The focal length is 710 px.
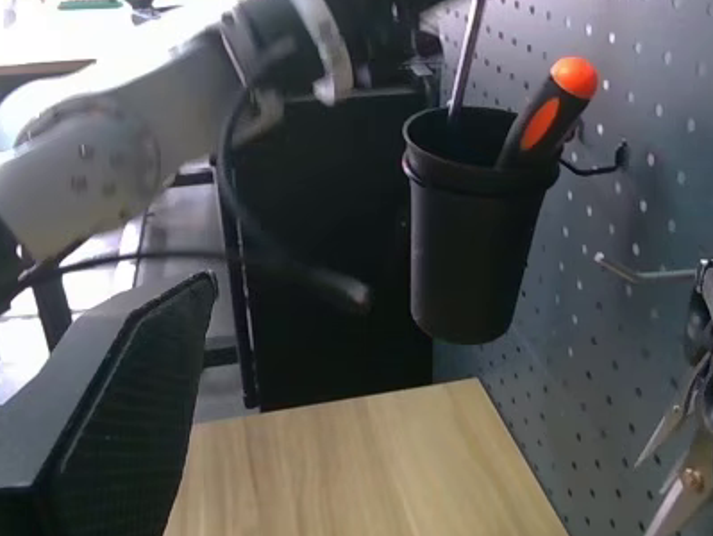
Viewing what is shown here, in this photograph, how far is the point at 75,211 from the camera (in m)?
0.28

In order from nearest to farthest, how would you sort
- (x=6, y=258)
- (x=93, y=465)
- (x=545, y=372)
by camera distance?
(x=93, y=465) < (x=6, y=258) < (x=545, y=372)

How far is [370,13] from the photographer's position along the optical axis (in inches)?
11.48

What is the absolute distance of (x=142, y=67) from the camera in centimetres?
28.2

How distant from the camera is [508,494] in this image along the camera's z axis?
499 millimetres

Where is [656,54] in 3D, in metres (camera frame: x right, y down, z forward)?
(0.138, -0.098, 0.311)

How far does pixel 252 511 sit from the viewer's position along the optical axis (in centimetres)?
49.8

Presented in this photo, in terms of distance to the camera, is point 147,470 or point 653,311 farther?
point 653,311

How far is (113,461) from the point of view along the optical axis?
0.238 feet

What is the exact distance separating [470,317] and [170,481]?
0.31 meters

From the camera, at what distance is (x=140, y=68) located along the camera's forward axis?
0.28m

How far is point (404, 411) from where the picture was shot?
23.25 inches

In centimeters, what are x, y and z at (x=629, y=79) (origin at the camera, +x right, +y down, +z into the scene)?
(13.4, -9.2, 33.4)

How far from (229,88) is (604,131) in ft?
0.64

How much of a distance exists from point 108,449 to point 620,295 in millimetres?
337

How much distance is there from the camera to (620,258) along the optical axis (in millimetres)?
362

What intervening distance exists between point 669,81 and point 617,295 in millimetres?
119

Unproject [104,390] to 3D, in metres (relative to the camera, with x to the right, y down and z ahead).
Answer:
(-0.025, 0.012, 0.072)

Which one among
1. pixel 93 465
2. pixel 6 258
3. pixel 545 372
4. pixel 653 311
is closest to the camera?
pixel 93 465

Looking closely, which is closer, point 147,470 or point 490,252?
point 147,470

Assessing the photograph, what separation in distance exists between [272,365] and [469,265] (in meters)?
0.55

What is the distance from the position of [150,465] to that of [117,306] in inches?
0.75

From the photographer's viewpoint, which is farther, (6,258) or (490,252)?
(490,252)
